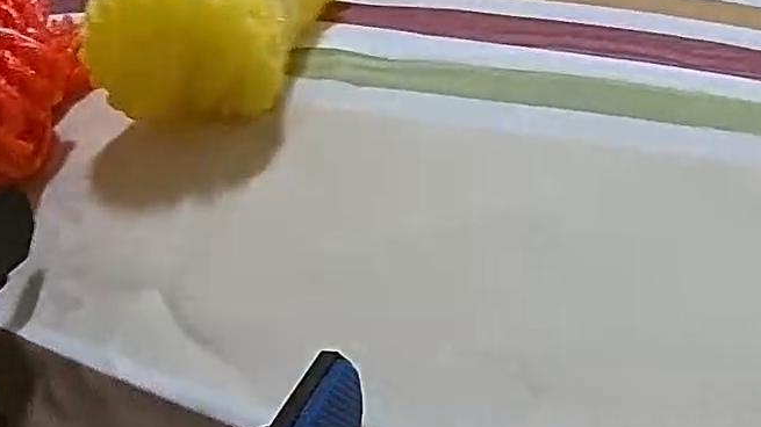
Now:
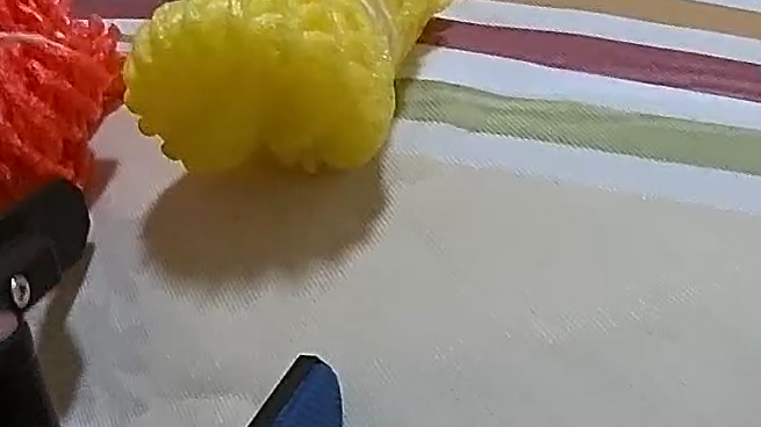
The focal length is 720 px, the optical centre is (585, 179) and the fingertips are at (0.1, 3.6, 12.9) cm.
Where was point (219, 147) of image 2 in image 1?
[151, 94]
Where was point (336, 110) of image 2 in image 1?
[240, 59]
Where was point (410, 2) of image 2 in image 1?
out of view
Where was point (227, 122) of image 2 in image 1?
[157, 72]
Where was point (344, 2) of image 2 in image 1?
out of view
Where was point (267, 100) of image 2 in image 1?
[188, 52]
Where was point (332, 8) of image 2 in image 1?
out of view
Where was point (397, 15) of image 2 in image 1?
out of view
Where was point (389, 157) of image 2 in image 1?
[288, 107]
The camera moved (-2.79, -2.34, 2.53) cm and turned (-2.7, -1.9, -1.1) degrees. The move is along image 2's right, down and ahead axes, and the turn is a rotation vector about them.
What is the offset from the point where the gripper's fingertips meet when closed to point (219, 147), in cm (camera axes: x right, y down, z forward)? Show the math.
Match in image 1: (151, 94)
Lens distortion: too large to triangulate
Estimated depth ~ 12.9 cm
Right of the camera ~ -7.3 cm
Down from the camera ~ -0.6 cm
From the fingertips = (right, down, depth) - fingertips = (-7.3, -0.6, 12.9) - (0.1, 3.6, 12.9) = (-7.4, -4.2, 0.0) cm
Between the fingers? no
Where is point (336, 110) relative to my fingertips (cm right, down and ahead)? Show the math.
Match in image 1: (240, 59)
Lens distortion: too large to triangulate
Estimated depth ~ 12.5 cm
Right of the camera ~ -4.5 cm
Down from the camera ~ -1.3 cm
From the fingertips = (right, down, depth) - fingertips = (-4.5, -1.3, 12.5) - (0.1, 3.6, 12.9) = (-4.6, -4.9, -0.4) cm
Between the fingers? no
